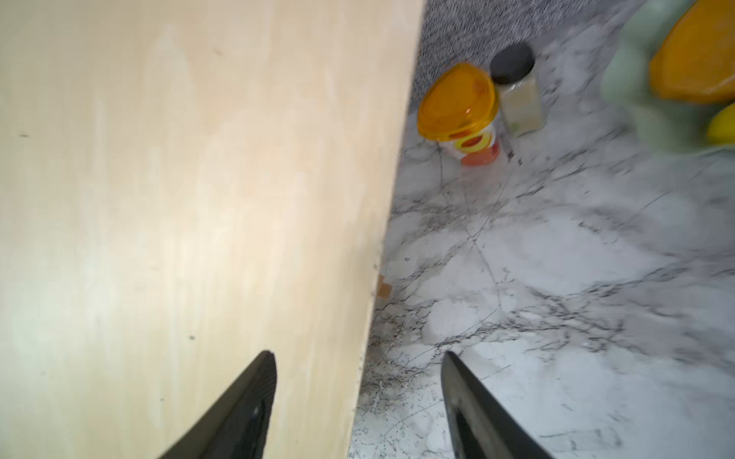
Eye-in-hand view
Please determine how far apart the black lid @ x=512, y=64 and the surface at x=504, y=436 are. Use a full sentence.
Measured point to point, the black lid @ x=512, y=64 and the surface at x=504, y=436 are 13.2 inches apart.

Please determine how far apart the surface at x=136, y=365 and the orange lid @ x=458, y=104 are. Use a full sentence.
Measured point to point, the surface at x=136, y=365 and the orange lid @ x=458, y=104 are 14.5 inches apart.

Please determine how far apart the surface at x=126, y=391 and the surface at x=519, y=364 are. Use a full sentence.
Measured point to point, the surface at x=126, y=391 and the surface at x=519, y=364 are 13.4 inches apart.

